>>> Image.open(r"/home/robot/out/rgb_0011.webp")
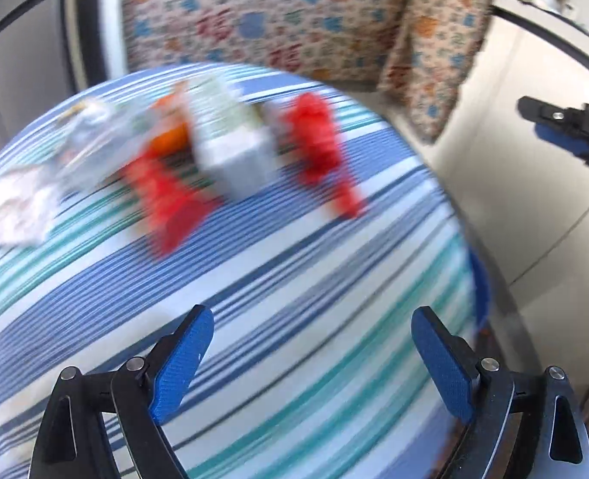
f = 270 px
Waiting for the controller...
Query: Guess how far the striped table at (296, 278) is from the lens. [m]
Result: The striped table at (296, 278) sits about 0.178 metres away.
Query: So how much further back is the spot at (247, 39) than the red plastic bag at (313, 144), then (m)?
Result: Approximately 0.455 metres.
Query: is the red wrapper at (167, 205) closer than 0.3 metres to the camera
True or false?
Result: true
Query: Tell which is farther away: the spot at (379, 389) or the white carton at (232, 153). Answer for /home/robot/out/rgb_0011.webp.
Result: My answer is the white carton at (232, 153).
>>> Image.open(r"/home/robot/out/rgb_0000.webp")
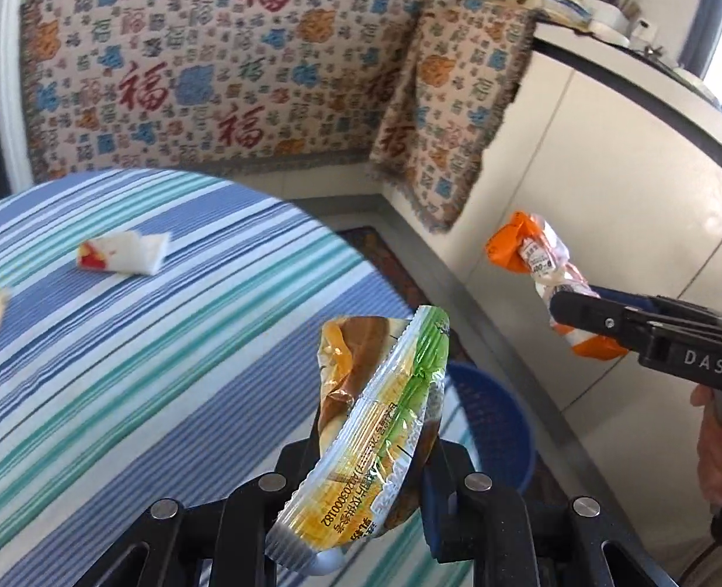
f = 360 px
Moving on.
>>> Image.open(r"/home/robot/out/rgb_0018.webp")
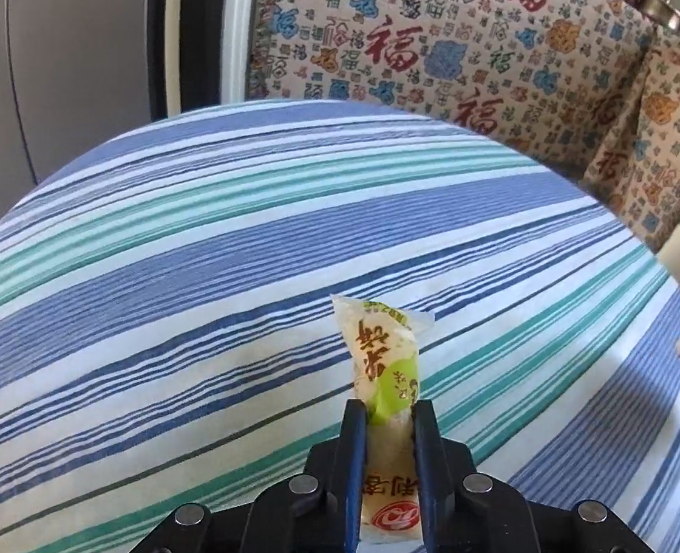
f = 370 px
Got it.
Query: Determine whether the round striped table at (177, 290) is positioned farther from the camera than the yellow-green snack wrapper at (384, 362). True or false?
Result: true
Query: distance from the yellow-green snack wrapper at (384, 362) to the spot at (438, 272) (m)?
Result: It comes to 0.122 metres.
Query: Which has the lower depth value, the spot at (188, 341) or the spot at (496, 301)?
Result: The spot at (188, 341) is the nearer one.
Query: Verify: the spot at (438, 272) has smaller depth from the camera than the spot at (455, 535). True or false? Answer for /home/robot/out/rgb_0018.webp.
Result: false
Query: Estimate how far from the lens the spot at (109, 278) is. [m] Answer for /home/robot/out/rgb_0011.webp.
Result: Roughly 0.158 metres.
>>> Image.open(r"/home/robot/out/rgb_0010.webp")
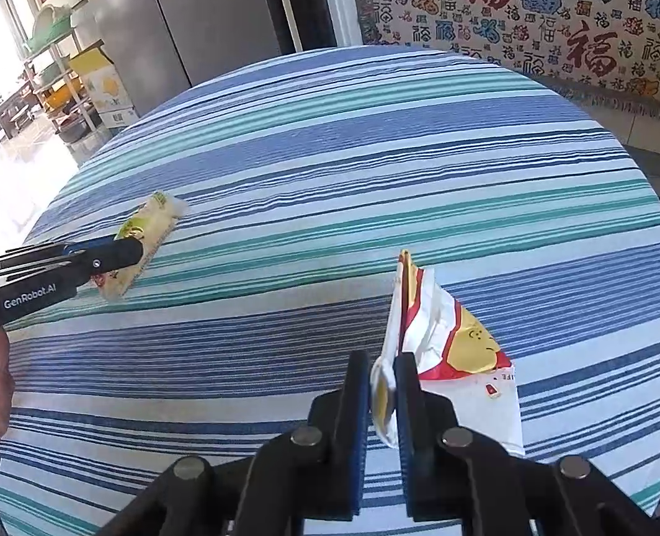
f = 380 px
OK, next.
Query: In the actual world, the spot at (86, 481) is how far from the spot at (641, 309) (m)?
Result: Best guess: 0.352 metres.
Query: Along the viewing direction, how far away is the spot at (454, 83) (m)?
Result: I'd say 0.352 metres.
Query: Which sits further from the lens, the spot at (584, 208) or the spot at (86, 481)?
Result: The spot at (584, 208) is further away.
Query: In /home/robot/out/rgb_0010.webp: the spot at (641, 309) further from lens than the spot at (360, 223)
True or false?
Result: false
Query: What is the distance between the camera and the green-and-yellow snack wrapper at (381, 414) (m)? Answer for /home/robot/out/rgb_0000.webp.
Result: I'd estimate 0.074 metres.
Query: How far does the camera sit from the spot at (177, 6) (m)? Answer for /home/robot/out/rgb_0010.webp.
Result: Maybe 0.877 metres.
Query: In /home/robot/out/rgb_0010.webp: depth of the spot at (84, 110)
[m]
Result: The spot at (84, 110) sits about 1.587 metres away.
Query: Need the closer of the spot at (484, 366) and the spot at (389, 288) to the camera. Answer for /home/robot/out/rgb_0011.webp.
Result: The spot at (484, 366) is nearer the lens.
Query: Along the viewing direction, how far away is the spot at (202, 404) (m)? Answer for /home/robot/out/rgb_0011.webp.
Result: That's 0.122 metres.
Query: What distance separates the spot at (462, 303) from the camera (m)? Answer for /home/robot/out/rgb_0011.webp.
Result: 0.177 metres, roughly.
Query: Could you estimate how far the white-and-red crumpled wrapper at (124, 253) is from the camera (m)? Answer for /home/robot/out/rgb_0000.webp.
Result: The camera is 0.236 metres from the white-and-red crumpled wrapper at (124, 253).
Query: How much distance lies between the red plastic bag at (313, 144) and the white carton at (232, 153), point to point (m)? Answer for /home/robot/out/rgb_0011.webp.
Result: Best guess: 0.071 metres.
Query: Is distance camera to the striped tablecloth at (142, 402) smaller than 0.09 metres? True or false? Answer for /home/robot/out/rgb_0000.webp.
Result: false
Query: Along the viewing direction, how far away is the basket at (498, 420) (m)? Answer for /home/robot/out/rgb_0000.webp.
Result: Estimated at 0.520 metres.
